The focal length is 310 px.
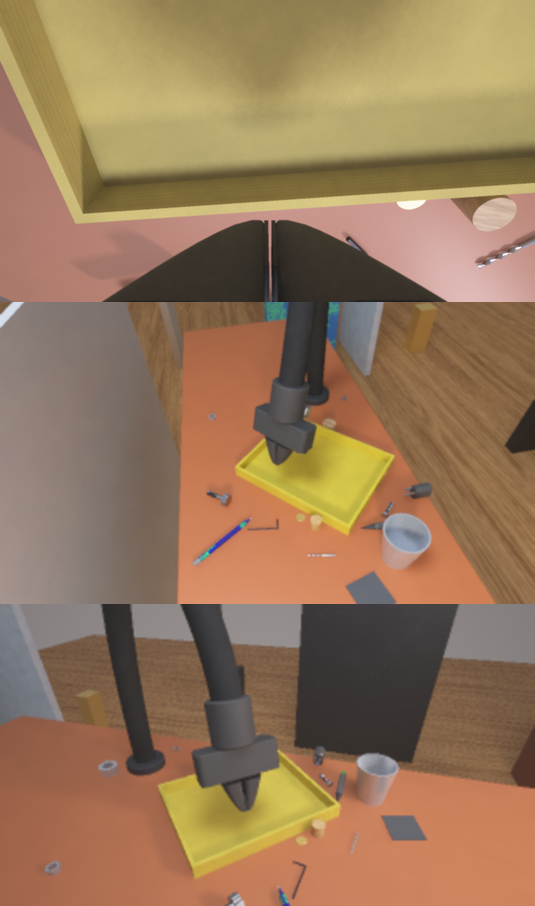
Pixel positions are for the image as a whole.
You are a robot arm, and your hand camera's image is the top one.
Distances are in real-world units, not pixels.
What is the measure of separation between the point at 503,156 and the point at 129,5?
21.5 centimetres

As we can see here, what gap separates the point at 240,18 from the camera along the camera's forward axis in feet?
0.471

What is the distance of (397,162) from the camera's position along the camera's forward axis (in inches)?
7.11

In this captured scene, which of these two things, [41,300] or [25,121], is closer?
[25,121]

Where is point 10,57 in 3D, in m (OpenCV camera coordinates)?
(-0.105, -0.038, 0.126)

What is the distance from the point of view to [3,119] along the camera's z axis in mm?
168

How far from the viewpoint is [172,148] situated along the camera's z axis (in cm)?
17.4

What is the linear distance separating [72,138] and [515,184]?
0.750ft

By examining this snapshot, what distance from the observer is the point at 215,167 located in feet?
0.591

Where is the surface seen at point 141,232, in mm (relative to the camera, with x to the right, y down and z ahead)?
(-84, 54, 206)

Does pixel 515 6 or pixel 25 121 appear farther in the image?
pixel 25 121

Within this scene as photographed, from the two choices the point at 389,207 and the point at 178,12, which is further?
the point at 389,207

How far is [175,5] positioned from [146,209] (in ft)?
0.336

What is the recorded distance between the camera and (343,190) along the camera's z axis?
0.538 feet

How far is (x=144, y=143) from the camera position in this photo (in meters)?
0.173

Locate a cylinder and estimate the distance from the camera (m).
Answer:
[487, 211], 0.172 m

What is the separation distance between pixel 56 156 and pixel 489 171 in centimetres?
22.4

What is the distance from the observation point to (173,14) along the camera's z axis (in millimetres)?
142
